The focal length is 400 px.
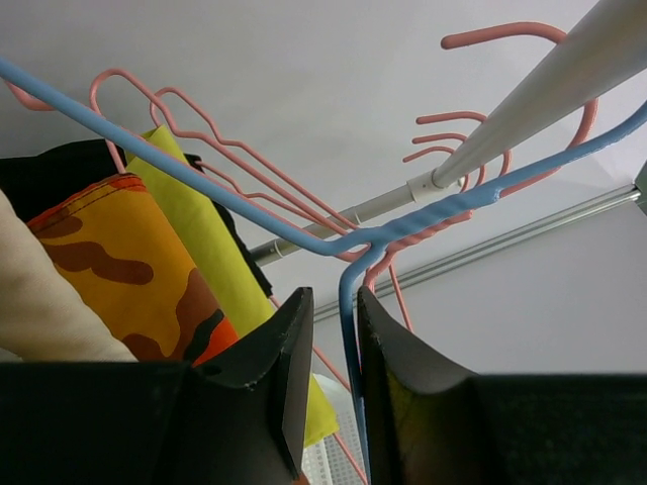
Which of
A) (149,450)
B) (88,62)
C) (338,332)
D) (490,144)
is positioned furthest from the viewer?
(338,332)

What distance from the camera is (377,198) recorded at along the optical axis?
16.87 inches

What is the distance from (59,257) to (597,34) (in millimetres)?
287

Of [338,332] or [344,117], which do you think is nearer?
[344,117]

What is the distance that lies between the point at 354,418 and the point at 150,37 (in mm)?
882

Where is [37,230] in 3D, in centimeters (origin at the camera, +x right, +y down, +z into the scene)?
(-18.4, -0.8, 24.7)

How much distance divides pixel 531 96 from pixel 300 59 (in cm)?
36.9

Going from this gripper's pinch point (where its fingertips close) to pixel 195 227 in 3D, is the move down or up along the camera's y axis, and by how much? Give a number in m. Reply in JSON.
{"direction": "up", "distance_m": 0.032}

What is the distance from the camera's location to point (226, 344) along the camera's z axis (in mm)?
251

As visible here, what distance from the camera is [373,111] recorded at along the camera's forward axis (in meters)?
0.548

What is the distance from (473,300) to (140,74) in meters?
0.869

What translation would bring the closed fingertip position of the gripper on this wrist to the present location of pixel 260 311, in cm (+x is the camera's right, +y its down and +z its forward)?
(-5.9, 3.9, 18.7)

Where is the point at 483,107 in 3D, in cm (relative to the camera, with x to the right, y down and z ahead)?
(23.5, -20.6, 59.6)

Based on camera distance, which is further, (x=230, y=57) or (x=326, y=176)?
(x=326, y=176)

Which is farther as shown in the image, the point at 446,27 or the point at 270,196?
the point at 270,196

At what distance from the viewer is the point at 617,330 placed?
85.6 cm

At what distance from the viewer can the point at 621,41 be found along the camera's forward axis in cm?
9.1

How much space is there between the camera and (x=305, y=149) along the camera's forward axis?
0.576 m

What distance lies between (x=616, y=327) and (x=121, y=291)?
38.94 inches

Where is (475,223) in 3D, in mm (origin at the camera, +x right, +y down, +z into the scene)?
(342, -45, 916)

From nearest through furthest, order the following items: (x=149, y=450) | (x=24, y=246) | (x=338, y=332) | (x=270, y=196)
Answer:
(x=149, y=450) < (x=24, y=246) < (x=270, y=196) < (x=338, y=332)

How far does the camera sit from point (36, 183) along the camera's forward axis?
358mm

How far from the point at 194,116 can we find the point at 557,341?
0.883 metres

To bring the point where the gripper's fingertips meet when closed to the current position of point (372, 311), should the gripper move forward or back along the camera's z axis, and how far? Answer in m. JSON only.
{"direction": "back", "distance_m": 0.036}

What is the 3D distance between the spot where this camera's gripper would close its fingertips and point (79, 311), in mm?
113

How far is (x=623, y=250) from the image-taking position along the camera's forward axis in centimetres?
91.0

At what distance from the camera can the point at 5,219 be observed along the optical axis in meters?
0.166
